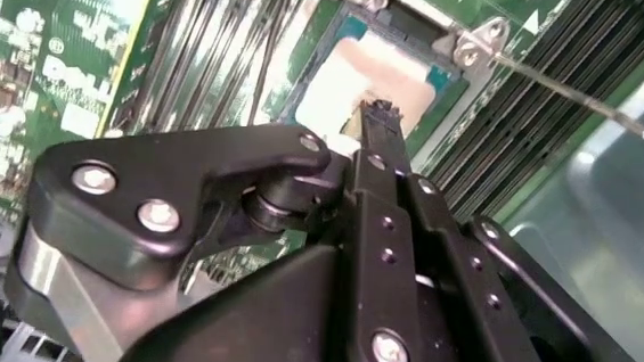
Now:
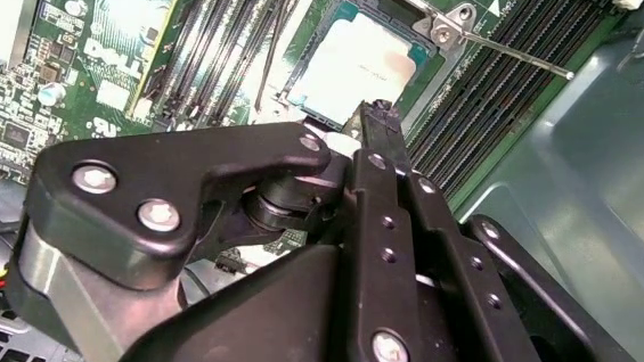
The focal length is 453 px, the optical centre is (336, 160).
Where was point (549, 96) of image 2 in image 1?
[591, 126]
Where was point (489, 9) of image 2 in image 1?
[525, 25]
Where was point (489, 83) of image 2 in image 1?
[522, 111]
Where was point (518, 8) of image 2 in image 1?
[560, 25]
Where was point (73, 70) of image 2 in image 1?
[32, 92]
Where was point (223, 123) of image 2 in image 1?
hidden
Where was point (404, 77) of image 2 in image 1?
[421, 105]
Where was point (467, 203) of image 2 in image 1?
hidden
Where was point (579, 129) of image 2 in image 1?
[629, 169]
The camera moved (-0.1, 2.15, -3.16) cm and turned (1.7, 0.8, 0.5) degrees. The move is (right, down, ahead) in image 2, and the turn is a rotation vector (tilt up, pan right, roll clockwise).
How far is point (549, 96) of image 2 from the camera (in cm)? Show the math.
Match in image 1: (591, 126)
Lens distortion: small
Without the rotation = (591, 126) rotated by (-1.7, -0.8, -0.5) degrees = (582, 138)
Disparity in y = 138 − 96 = 42 px
Pixels from centre = 138 − 160 = -22 px
Depth = (focal length × move down − pixels from centre × move ahead) / disparity = (453 × 2.15 − (-22) × (-3.16)) / 42 = (973.95 − 69.52) / 42 = 904.43 / 42 = 21.5 cm
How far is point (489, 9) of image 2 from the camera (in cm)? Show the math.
Match in image 1: (525, 25)
Lens distortion: small
Without the rotation = (525, 25) rotated by (-1.7, -0.8, -0.5) degrees = (515, 39)
Disparity in y = 39 − 9 = 30 px
Pixels from centre = 39 − 160 = -121 px
Depth = (focal length × move down − pixels from centre × move ahead) / disparity = (453 × 2.15 − (-121) × (-3.16)) / 30 = (973.95 − 382.36) / 30 = 591.59 / 30 = 19.7 cm
